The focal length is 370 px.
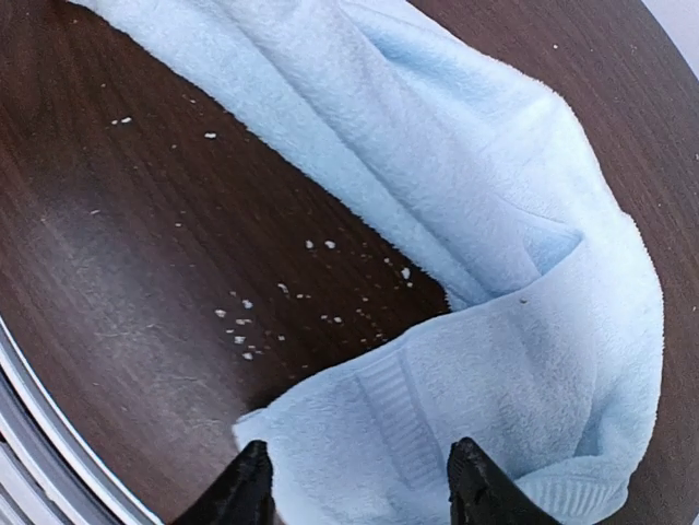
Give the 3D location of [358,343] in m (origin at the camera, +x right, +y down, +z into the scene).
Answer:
(0.002, 0.040, 0.174)

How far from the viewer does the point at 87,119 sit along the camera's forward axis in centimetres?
15.6

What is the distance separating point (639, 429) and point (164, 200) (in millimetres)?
304

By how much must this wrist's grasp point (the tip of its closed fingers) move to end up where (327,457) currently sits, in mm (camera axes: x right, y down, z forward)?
(-14, 32, 54)

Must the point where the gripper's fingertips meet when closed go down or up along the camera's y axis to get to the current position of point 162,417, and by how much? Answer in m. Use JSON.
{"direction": "down", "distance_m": 0.020}

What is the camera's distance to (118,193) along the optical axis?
157 mm

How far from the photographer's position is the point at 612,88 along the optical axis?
245 millimetres

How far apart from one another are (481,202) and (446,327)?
2.24 inches

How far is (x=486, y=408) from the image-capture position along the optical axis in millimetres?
171

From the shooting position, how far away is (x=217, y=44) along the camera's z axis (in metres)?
0.163

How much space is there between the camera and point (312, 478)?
14.3 centimetres

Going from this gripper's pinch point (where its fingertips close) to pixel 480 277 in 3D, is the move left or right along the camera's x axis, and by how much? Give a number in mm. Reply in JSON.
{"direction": "right", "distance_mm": 55}

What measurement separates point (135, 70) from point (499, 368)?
252mm

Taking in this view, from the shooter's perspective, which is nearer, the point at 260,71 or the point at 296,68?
the point at 296,68

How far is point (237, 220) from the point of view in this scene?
169 millimetres

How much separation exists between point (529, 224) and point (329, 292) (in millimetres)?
120

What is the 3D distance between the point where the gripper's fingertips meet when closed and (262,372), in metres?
0.084

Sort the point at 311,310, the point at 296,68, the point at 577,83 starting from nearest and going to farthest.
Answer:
the point at 296,68 → the point at 311,310 → the point at 577,83

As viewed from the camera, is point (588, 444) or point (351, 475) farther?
point (588, 444)

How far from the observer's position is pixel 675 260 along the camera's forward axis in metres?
0.239

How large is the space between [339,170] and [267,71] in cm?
6.3

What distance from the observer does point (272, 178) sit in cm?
17.5

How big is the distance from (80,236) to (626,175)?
1.198 feet

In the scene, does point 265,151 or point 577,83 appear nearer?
point 265,151

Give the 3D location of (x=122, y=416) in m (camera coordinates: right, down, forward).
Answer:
(-0.113, 0.076, 0.145)

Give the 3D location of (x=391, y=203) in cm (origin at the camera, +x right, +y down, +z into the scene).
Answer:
(1.7, -2.5, 16.6)

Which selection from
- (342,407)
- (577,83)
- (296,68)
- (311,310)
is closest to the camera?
(296,68)
